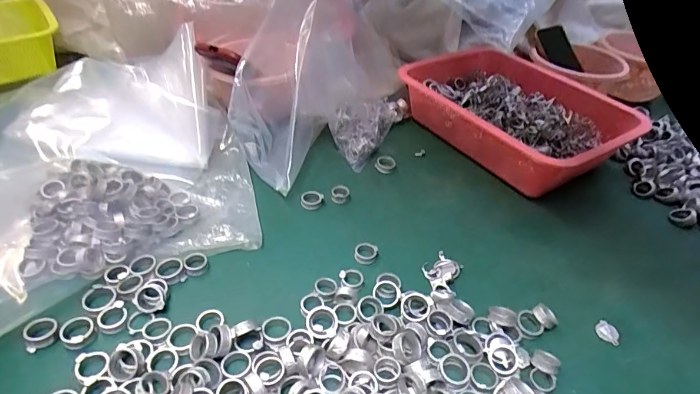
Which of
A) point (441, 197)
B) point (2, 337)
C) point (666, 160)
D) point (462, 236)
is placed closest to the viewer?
point (2, 337)

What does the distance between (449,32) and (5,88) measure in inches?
28.04

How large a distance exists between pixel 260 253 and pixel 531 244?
29.9 centimetres

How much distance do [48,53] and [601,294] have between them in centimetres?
84.7

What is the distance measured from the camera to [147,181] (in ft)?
1.646

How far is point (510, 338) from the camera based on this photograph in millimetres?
389

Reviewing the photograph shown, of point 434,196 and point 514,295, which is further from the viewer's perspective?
point 434,196

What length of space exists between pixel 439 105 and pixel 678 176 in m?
0.332

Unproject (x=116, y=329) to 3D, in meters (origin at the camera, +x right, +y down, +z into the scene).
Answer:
(-0.201, 0.114, 0.378)

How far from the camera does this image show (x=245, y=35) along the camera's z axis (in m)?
0.654

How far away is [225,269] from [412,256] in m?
0.195

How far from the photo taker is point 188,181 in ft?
1.780

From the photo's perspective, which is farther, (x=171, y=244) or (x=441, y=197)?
(x=441, y=197)

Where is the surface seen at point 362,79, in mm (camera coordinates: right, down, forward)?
(18, -171, 641)

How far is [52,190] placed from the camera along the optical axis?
47.6 centimetres

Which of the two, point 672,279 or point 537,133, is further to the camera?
point 537,133

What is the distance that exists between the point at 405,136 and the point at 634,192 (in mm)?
317

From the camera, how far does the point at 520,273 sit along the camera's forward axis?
46.0cm

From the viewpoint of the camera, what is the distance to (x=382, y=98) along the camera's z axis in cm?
67.1

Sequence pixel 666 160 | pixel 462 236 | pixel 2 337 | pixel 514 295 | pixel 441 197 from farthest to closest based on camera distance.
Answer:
pixel 666 160 → pixel 441 197 → pixel 462 236 → pixel 514 295 → pixel 2 337

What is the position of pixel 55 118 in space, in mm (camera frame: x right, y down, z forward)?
(-419, -111, 623)

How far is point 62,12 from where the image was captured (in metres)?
0.804

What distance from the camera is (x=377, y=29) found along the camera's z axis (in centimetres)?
72.0
